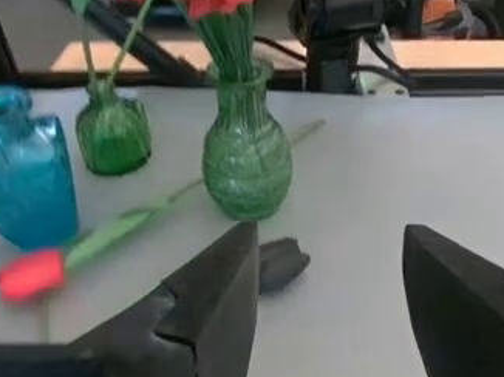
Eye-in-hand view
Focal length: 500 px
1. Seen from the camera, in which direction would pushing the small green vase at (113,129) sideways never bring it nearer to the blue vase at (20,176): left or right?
right
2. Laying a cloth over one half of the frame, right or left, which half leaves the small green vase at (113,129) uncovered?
right
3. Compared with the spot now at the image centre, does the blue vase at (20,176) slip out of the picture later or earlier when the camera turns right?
earlier
